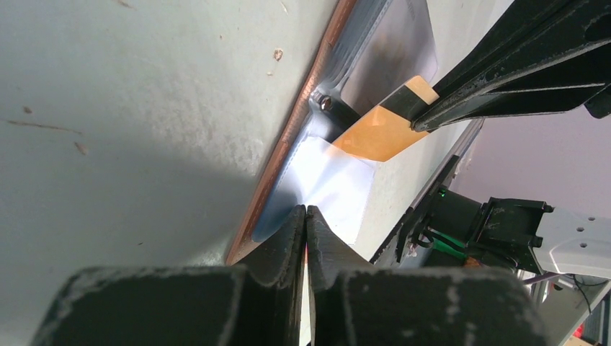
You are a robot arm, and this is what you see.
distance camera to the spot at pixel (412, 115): 16 cm
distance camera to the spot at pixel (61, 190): 7 cm
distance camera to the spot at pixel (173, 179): 9 cm
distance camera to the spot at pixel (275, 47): 10 cm
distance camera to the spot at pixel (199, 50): 8 cm
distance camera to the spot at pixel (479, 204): 43 cm
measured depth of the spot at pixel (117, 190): 8 cm
